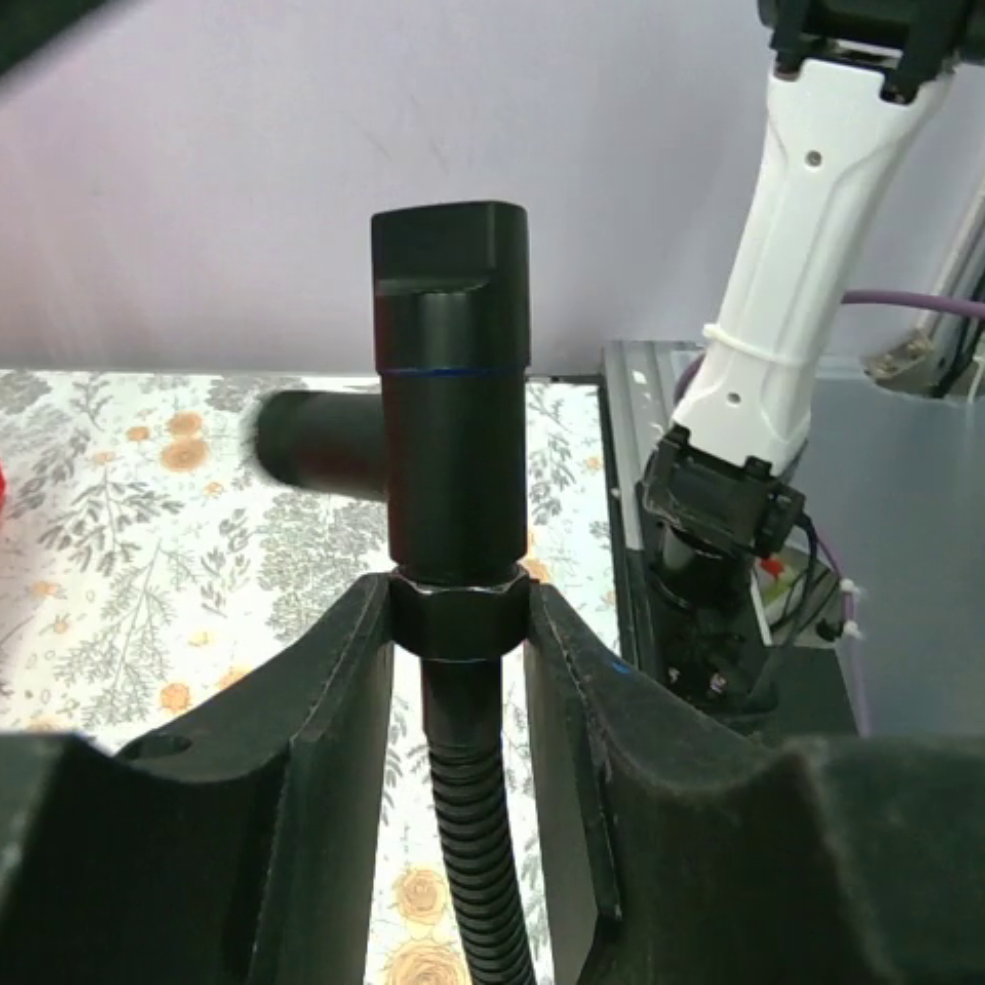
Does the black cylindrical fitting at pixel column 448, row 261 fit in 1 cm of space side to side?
No
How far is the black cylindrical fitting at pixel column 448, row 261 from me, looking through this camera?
12.0 cm
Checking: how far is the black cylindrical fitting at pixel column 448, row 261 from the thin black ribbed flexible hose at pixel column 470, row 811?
9.2 cm
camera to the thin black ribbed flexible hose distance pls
13.9 cm
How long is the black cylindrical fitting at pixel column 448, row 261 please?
5.8 cm
